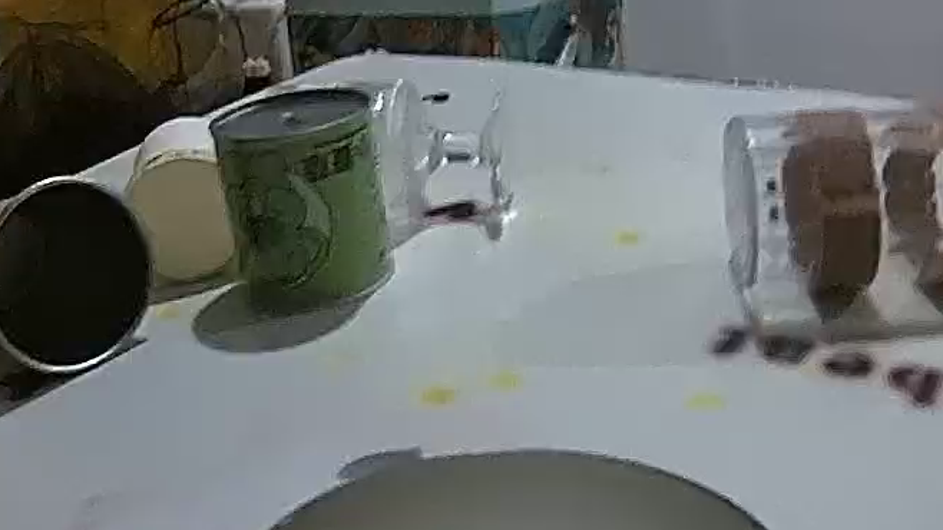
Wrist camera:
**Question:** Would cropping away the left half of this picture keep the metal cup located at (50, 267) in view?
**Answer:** no

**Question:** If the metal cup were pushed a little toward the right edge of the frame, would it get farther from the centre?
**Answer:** no

